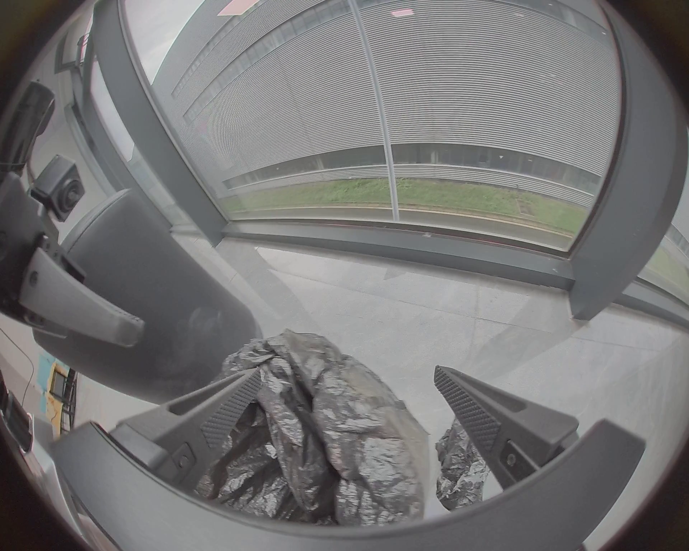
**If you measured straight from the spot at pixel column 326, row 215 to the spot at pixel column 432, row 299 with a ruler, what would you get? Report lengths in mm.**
Between the spot at pixel column 326, row 215 and the spot at pixel column 432, row 299, the distance is 413 mm.

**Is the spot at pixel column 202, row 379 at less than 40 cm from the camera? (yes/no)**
yes

